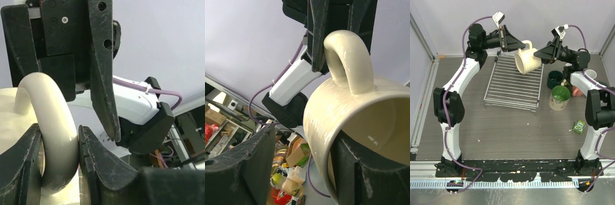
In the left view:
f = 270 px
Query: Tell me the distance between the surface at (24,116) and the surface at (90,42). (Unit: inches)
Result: Approx. 3.8 in.
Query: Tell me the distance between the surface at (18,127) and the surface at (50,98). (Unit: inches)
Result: Approx. 1.5 in.
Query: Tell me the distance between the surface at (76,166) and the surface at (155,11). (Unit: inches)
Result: Approx. 26.6 in.
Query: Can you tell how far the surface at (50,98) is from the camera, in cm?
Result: Approx. 12.9 cm.
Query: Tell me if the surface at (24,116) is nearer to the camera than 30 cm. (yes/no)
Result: Yes.
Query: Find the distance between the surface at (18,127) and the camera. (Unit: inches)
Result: Approx. 6.1 in.
